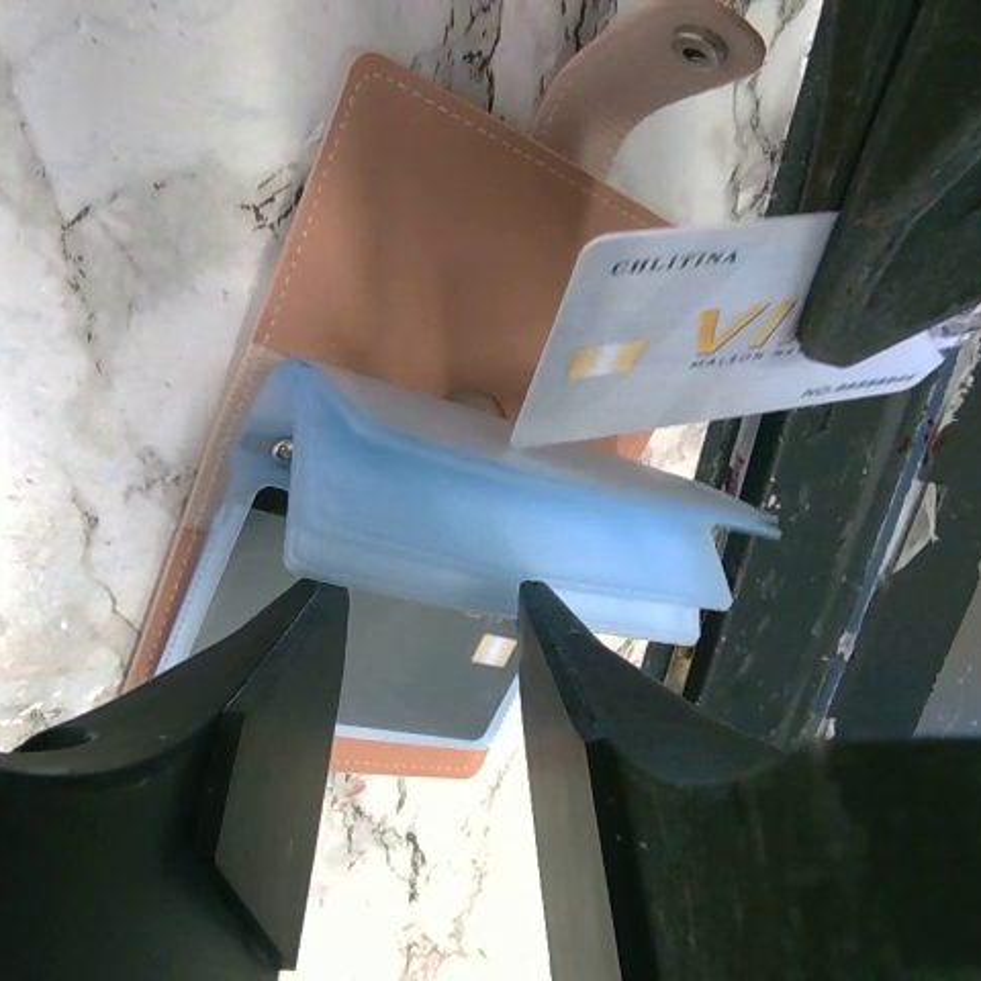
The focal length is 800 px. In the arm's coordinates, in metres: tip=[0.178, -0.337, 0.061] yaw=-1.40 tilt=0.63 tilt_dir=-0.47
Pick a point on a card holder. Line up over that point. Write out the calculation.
Card holder: pixel (442, 225)
Going straight down, the gripper lands at: (424, 601)
Error right in the image ≈ 0.018 m
Error up in the image ≈ 0.064 m
Image right, in the arm's axes = (cos(yaw), sin(yaw)) = (cos(-1.40), sin(-1.40)) = (0.170, -0.985)
Image up, in the arm's axes = (-sin(yaw), cos(yaw)) = (0.985, 0.170)
Move = error right · image right + error up · image up = 0.018 · (0.170, -0.985) + 0.064 · (0.985, 0.170) = (0.066, -0.007) m
Target = tip + move = (0.178, -0.337) + (0.066, -0.007) = (0.244, -0.344) m
Length of the move = √(0.066² + (-0.007)²) = 0.066 m
Lined up before the move (within 0.02 m)? 0.066 ≥ 0.02, so no
